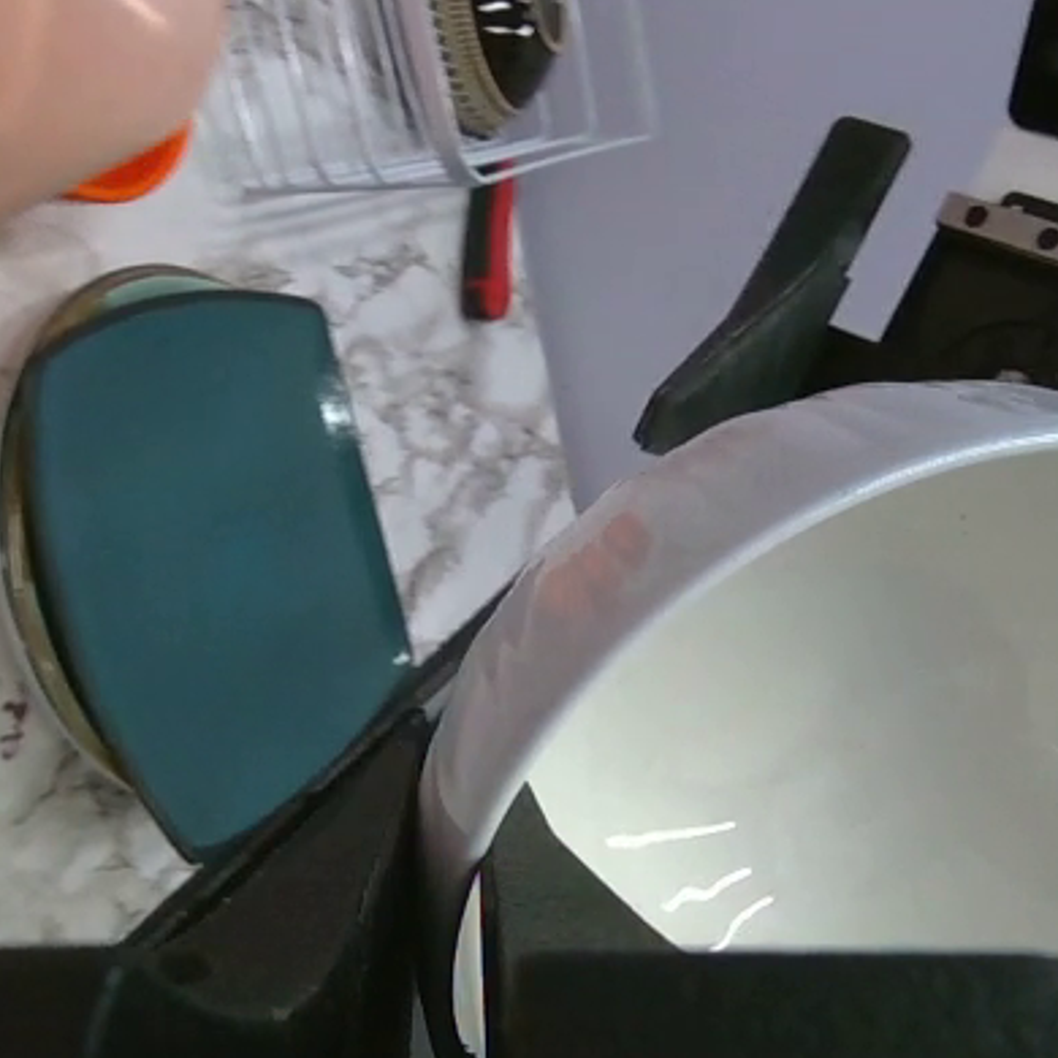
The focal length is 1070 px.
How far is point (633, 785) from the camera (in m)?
0.162
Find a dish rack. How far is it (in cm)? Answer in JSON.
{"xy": [332, 101], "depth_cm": 53.0}
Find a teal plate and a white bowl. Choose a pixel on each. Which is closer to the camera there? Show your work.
Teal plate: at (215, 584), depth ≈ 37.8 cm
White bowl: at (915, 665), depth ≈ 16.3 cm
Depths: 16.3 < 37.8
Closer: white bowl
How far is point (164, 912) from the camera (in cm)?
39.5
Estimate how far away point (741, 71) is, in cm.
67.2
